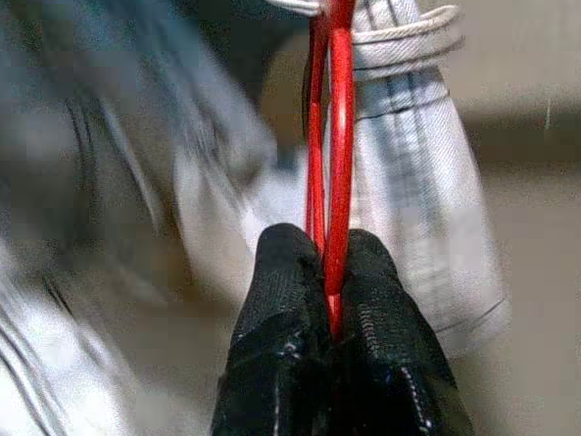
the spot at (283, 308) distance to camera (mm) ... 63
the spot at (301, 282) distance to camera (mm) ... 68
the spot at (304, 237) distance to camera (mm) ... 86
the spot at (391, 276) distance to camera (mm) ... 73
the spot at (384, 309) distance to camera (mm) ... 64
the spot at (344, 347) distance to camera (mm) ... 65
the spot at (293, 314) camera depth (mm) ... 62
